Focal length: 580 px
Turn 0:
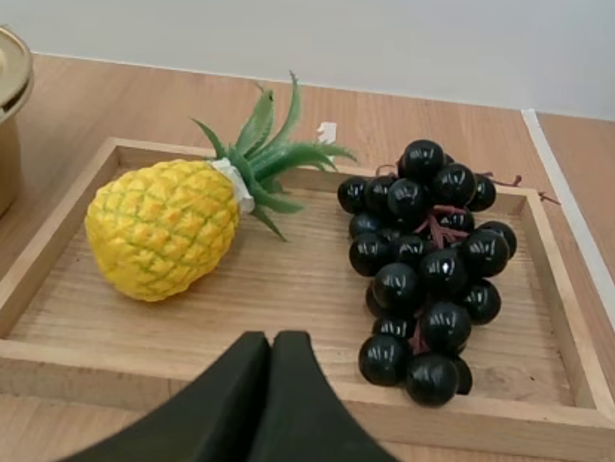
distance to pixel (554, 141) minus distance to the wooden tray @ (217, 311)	16.5cm
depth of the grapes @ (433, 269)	24.3cm
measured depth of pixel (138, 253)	23.9cm
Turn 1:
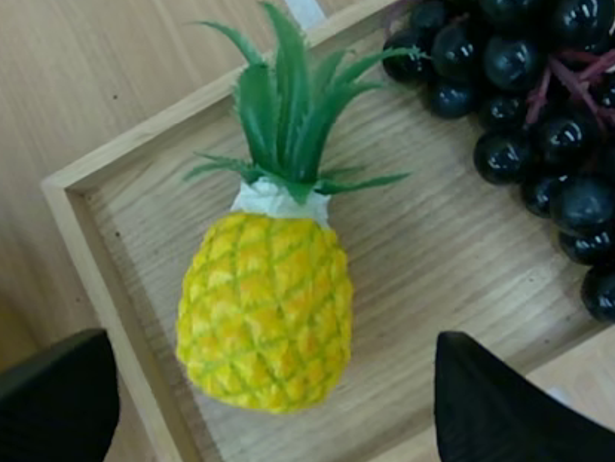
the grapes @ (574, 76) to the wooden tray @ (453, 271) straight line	8.2cm
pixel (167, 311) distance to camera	23.8cm
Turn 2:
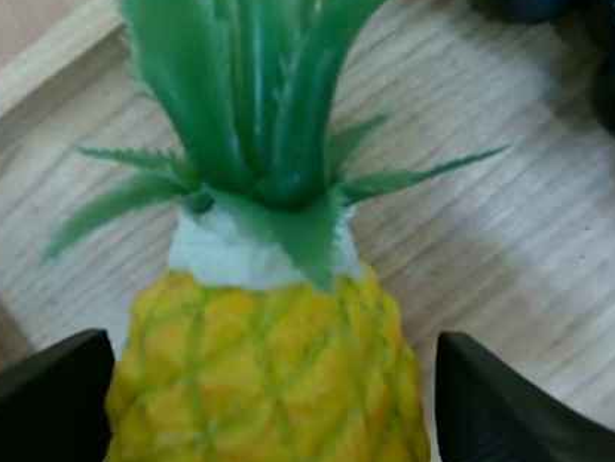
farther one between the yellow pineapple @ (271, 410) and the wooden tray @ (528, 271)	the wooden tray
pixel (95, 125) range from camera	14.2cm
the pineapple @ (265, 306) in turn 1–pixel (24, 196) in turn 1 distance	15.5cm
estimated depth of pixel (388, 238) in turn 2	13.7cm
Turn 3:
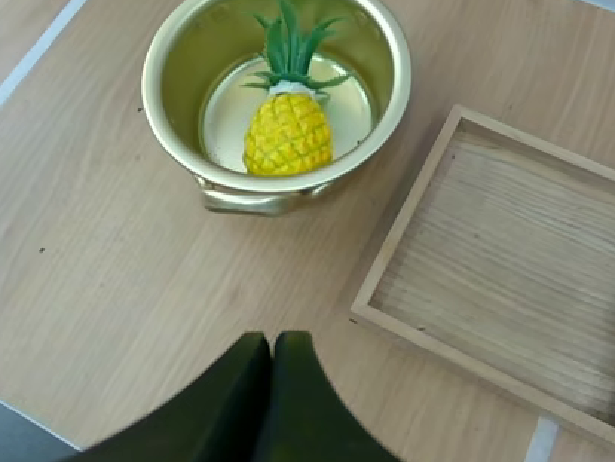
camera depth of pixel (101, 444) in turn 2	11.4cm
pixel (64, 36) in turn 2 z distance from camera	12.6cm
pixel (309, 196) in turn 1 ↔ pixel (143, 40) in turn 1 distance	13.7cm
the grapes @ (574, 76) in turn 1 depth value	18.6cm
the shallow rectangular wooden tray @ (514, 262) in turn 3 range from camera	36.5cm
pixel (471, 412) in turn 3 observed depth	34.5cm
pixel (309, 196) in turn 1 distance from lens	18.4cm
